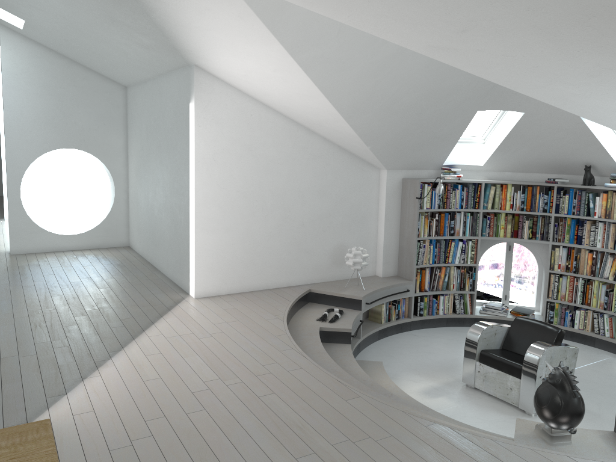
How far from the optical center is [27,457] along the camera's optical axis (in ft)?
5.50

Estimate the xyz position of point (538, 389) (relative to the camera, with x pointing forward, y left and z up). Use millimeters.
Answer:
(3660, -1584, -1198)

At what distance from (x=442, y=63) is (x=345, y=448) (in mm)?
3583

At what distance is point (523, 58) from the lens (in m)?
3.03

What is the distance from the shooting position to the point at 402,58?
15.9ft

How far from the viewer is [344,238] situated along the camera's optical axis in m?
7.08

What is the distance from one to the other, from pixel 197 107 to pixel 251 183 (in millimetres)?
1071

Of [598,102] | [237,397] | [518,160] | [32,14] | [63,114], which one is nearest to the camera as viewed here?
[598,102]

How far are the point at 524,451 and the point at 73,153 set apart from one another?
11.3m

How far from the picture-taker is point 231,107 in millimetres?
6045

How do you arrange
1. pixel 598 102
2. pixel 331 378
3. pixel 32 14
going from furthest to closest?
pixel 32 14
pixel 331 378
pixel 598 102

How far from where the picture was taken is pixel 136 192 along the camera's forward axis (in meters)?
8.37

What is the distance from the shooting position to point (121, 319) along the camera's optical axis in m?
5.33

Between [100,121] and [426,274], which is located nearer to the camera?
[426,274]

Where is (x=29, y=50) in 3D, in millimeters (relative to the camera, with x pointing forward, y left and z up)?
(7861, 4110, 2420)

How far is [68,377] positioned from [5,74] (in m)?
5.58

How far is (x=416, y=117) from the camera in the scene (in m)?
5.96

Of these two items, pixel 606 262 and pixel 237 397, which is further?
pixel 606 262

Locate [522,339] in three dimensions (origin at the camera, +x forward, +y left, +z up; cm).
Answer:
(557, -224, -130)

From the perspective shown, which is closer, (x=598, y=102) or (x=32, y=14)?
(x=598, y=102)

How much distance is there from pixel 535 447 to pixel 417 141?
403 cm

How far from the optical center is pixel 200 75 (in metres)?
5.82

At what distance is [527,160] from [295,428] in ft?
17.2
